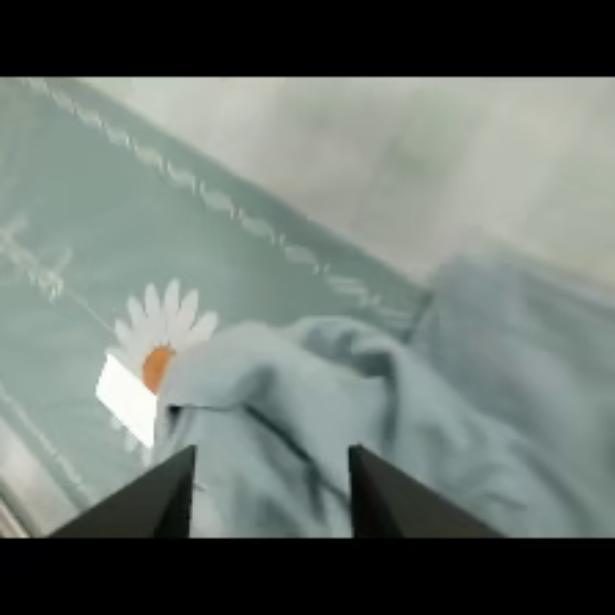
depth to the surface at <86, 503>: 493 mm
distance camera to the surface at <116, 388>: 473 mm
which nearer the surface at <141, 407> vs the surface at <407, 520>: the surface at <407, 520>
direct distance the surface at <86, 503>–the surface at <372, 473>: 375 mm
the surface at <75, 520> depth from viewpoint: 140 mm
